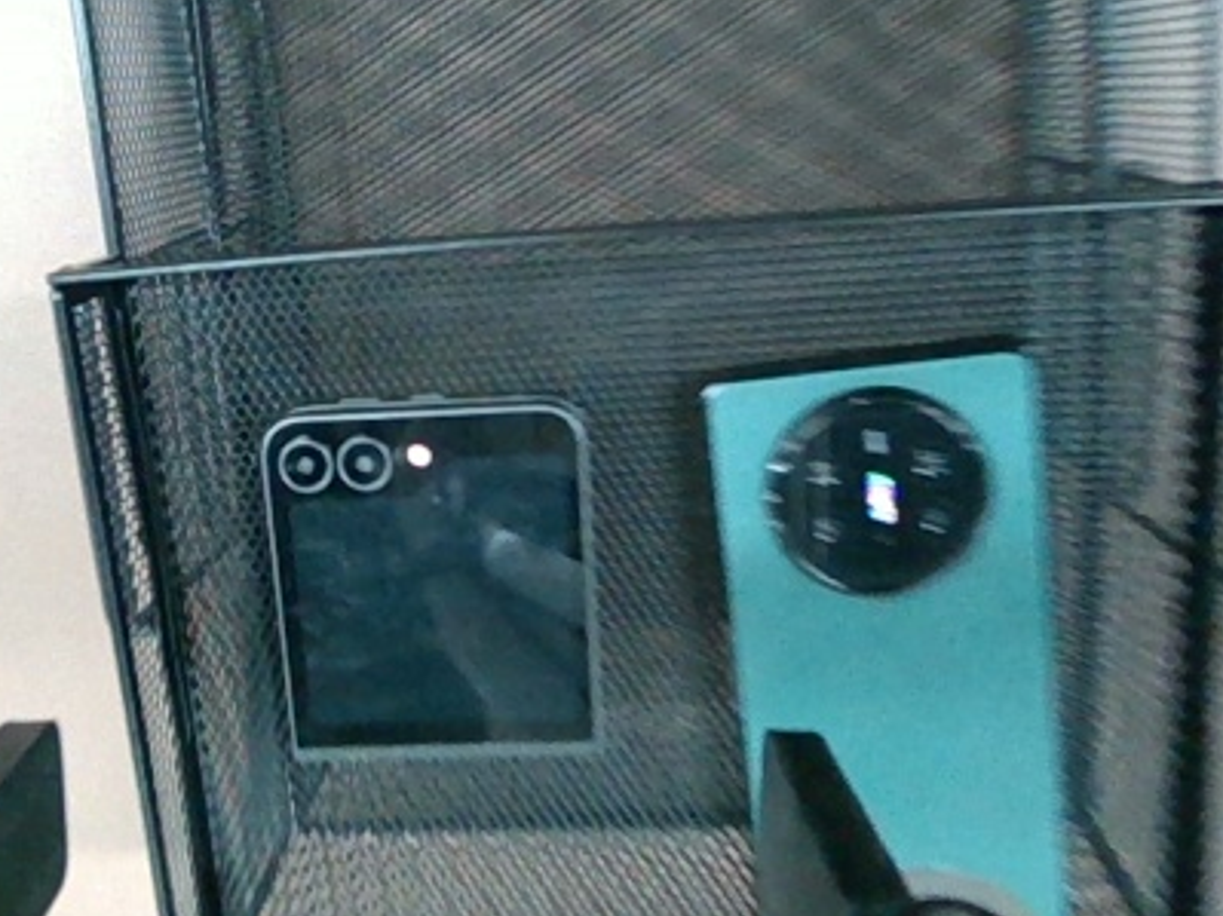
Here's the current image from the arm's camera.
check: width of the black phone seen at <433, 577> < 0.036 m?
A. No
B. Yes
A. No

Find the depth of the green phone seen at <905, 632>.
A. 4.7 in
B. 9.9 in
B. 9.9 in

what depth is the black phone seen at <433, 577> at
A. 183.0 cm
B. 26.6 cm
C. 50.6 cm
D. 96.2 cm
B. 26.6 cm

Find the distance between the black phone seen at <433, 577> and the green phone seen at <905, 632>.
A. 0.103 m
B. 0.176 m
A. 0.103 m

